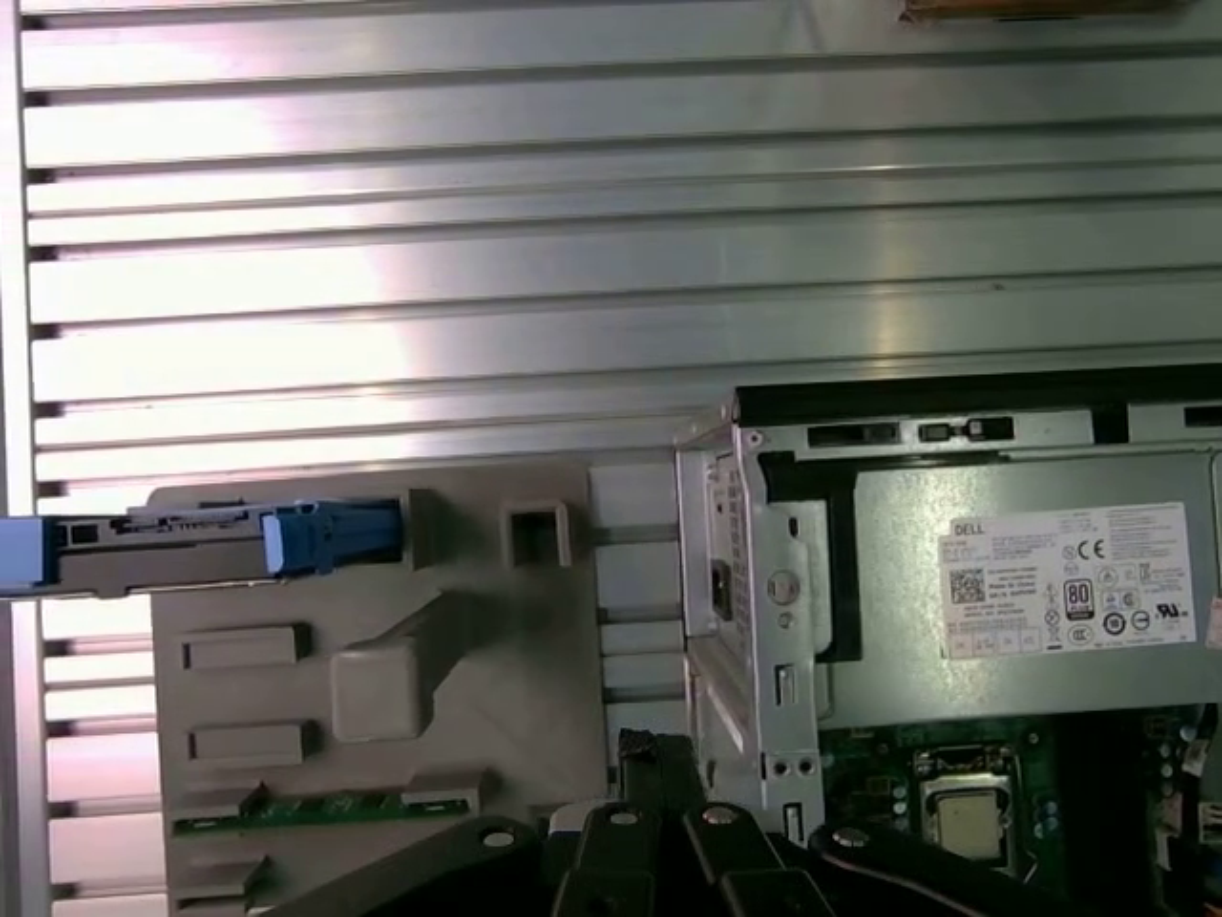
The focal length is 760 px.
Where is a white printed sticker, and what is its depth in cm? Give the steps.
Pixel: (1066, 581)
Endpoints: (1062, 512), (1071, 649)
Size in the image = sqrt((1071 - 1062)^2 + (649 - 512)^2) = 137 px
Actual size: about 4.1 cm
Distance = focal length * actual size / size in the image = 760 * 4.1 / 137 = 22.7 cm
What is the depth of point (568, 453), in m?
0.381
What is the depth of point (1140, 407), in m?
0.217
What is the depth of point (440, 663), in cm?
29.0
